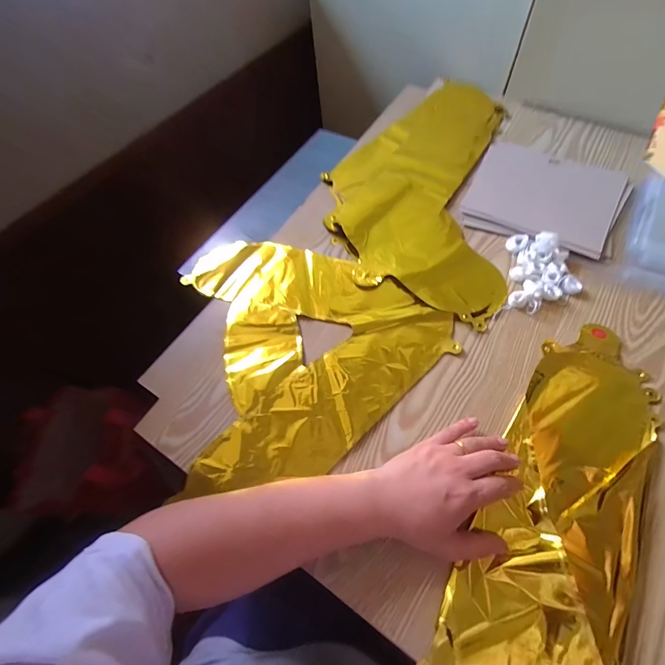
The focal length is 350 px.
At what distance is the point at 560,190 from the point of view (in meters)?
0.526

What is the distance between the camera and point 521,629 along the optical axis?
0.946 ft

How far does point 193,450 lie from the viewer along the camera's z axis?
382mm

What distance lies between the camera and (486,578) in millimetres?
308

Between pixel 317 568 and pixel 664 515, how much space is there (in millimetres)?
325

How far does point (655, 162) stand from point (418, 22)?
0.747 metres

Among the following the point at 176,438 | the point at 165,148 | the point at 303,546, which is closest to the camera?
the point at 303,546

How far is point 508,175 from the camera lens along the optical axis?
54.6 centimetres

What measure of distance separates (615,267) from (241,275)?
0.501 metres

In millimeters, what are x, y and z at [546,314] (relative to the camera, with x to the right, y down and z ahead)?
(265, -23, 434)

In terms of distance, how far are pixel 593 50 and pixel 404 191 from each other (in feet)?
1.238

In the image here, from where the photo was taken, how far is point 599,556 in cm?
30.5

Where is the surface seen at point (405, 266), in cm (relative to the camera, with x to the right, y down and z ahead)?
(10.0, -9.0, 47.6)

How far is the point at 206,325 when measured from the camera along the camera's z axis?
0.453 meters

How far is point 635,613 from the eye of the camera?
290 mm

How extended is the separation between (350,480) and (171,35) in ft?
3.432

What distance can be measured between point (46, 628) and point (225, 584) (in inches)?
4.57

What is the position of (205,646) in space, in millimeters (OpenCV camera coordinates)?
(-158, 390, 435)

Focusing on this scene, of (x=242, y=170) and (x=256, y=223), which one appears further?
(x=242, y=170)

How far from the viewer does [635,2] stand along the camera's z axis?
1.620ft

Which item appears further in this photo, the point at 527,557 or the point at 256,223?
the point at 256,223

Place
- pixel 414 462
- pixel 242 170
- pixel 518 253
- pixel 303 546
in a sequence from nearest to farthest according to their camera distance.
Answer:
pixel 303 546
pixel 414 462
pixel 518 253
pixel 242 170
